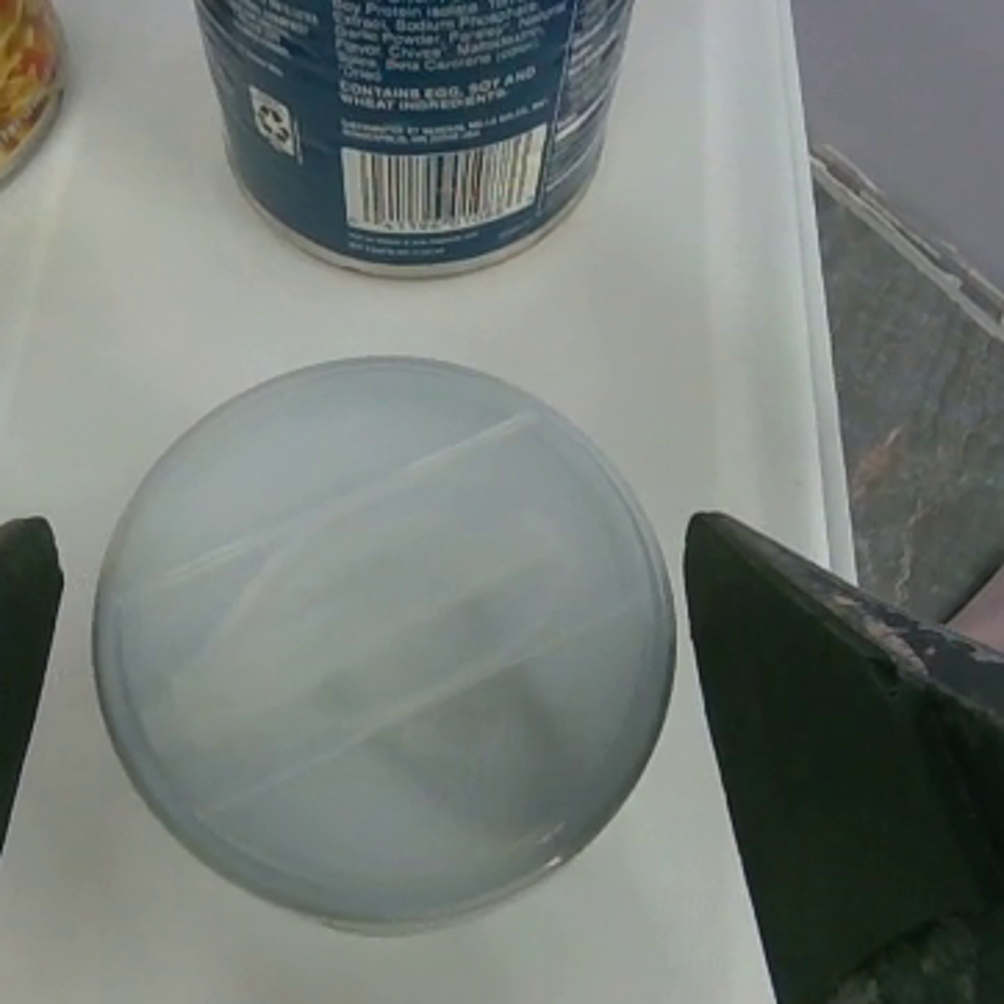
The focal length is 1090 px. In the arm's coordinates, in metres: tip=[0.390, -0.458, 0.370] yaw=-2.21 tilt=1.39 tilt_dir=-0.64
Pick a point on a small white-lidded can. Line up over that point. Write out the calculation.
Small white-lidded can: pixel (386, 636)
Spot straight below the gripper: (365, 537)
Offset right in the picture ≈ 0.002 m
Offset up in the picture ≈ -0.020 m
Picture right, in the arm's axes = (cos(yaw), sin(yaw)) = (cos(-2.21), sin(-2.21)) = (-0.597, -0.803)
Picture up, in the arm's axes = (-sin(yaw), cos(yaw)) = (0.803, -0.597)
Move = offset right × picture right + offset up × picture up = 0.002 × (-0.597, -0.803) + (-0.020) × (0.803, -0.597) = (-0.017, 0.010) m
New position = tip + move = (0.390, -0.458) + (-0.017, 0.010) = (0.373, -0.448) m
Length of the move = √((-0.017)² + 0.010²) = 0.01972 m
Lined up before moving (within 0.02 m)? 0.01972 < 0.02, so yes
